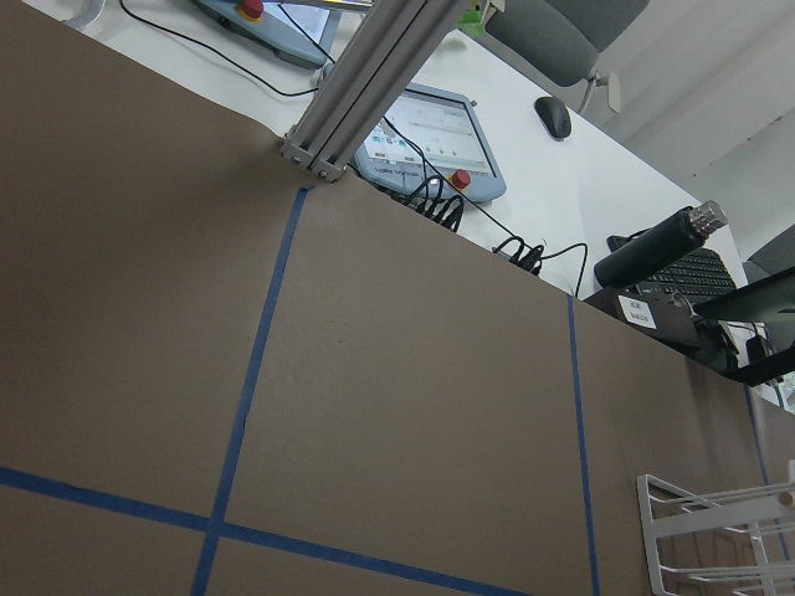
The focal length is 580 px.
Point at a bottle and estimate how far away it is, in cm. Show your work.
Pixel: (686, 230)
Opposite edges: (650, 228), (670, 263)
Apparent size = √((670 − 650)² + (263 − 228)²) = 40 px
Actual size ≈ 6.7 cm
Depth = focal length × actual size / apparent size = 580 × 6.7 / 40 = 97.2 cm
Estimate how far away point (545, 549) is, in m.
0.570
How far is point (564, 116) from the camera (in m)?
1.241
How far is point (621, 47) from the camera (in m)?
2.507
